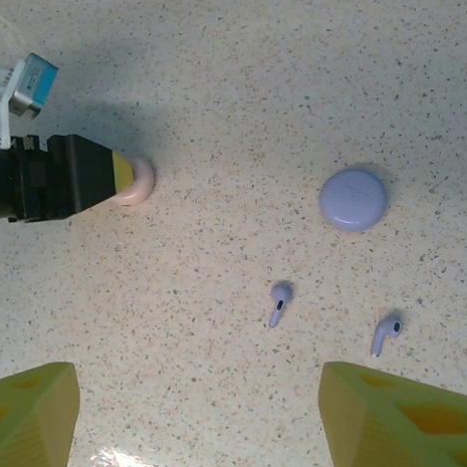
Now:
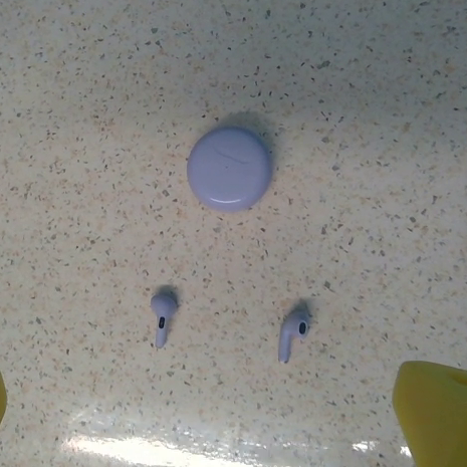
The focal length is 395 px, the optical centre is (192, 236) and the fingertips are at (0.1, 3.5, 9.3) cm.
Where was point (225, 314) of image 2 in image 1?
[330, 311]
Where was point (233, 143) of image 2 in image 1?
[359, 180]
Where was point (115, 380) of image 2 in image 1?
[229, 348]
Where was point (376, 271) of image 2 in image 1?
[463, 297]
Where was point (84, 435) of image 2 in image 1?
[193, 389]
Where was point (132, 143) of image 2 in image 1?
[276, 172]
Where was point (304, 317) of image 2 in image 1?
[398, 320]
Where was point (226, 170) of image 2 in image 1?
[351, 199]
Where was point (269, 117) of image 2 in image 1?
[388, 168]
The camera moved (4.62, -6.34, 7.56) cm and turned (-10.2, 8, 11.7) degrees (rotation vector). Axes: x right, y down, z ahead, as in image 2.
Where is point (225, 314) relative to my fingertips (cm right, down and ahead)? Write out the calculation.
Same point in image 1: (330, 311)
Lens distortion: small
With the camera's turn undone = (330, 311) rotated by (10.2, -8, -11.7) degrees = (274, 216)
Disparity in y = 216 − 314 = -98 px
Pixels from centre = 216 − 236 = -20 px
Depth = (focal length × move down − pixels from centre × move ahead) / disparity = (395 × (-6.34) − (-20) × 7.56) / (-98) = (-2504.3 − (-151.2)) / (-98) = -2353.1 / (-98) = 24.0 cm
Right of the camera = (x − centre x) × depth / focal length = (225 − 192) × 24.0 / 395 = 2.0 cm
Down from the camera = (y − centre y) × depth / focal length = (314 − 236) × 24.0 / 395 = 4.7 cm
From the fingertips = (right, down, depth) − fingertips = (2.0, 4.7, 24.0) − (0.1, 3.5, 9.3) = (1.9, 1.2, 14.7) cm
Is that point where the fingertips would close? no
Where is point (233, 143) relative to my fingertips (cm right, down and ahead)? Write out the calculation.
Same point in image 1: (359, 180)
Lens distortion: small
With the camera's turn undone = (359, 180) rotated by (10.2, -8, -11.7) degrees = (282, 82)
Disparity in y = 82 − 143 = -61 px
Pixels from centre = 82 − 236 = -154 px
Depth = (focal length × move down − pixels from centre × move ahead) / disparity = (395 × (-6.34) − (-154) × 7.56) / (-61) = (-2504.3 − (-1164.24)) / (-61) = -1340.06 / (-61) = 22.0 cm
Right of the camera = (x − centre x) × depth / focal length = (233 − 192) × 22.0 / 395 = 2.3 cm
Down from the camera = (y − centre y) × depth / focal length = (143 − 236) × 22.0 / 395 = -5.2 cm
From the fingertips = (right, down, depth) − fingertips = (2.3, -5.2, 22.0) − (0.1, 3.5, 9.3) = (2.2, -8.7, 12.7) cm
Is that point where the fingertips would close? no
